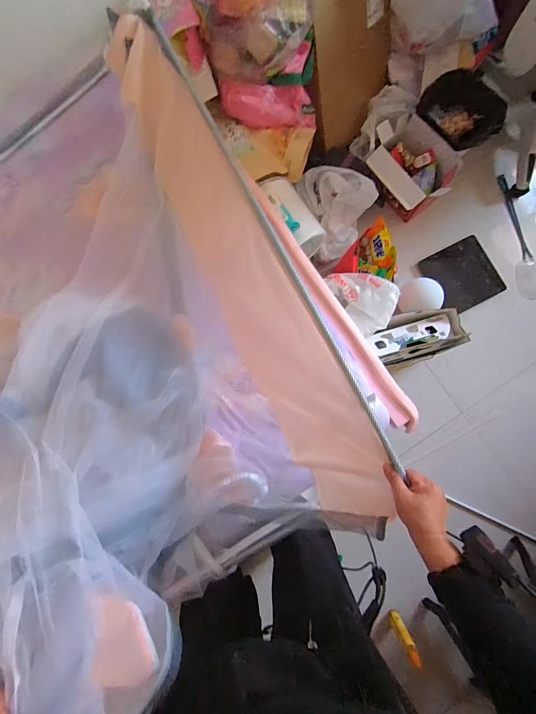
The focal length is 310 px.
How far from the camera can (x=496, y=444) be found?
4.412 feet

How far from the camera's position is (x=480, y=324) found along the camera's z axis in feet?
4.393

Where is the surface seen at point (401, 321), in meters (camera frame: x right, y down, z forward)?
(0.449, -0.120, 1.053)

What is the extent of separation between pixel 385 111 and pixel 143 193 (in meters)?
0.934

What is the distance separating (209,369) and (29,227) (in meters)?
0.618

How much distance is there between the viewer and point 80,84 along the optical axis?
853mm

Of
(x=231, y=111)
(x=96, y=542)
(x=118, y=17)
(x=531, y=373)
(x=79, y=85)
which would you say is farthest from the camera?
(x=531, y=373)

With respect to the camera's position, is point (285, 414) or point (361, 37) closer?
point (285, 414)

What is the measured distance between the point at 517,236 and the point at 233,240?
3.916ft

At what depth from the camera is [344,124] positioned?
1.292 m

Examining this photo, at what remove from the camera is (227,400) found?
76.6cm

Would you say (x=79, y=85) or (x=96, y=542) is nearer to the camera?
(x=96, y=542)

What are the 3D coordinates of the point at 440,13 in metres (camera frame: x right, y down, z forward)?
(0.568, -1.129, 1.029)

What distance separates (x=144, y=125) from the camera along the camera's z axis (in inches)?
30.08

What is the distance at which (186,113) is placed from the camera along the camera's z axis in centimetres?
73.8

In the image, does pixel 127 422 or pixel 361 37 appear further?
pixel 361 37

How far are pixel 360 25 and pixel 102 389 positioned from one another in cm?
143.6

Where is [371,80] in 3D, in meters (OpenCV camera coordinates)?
(0.395, -1.053, 1.190)

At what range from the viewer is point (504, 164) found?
1311 mm

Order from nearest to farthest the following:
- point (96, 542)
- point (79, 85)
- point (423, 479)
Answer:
1. point (423, 479)
2. point (96, 542)
3. point (79, 85)

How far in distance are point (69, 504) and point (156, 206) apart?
68.4 cm

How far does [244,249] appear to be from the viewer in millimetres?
711

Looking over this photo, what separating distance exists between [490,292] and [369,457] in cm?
107.4
